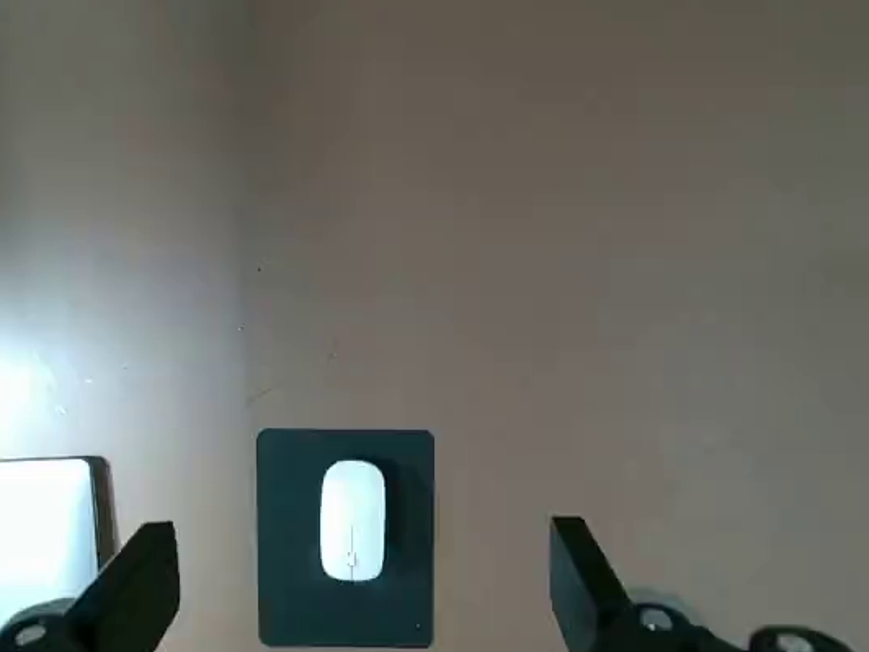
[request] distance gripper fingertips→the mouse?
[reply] 0.433 metres
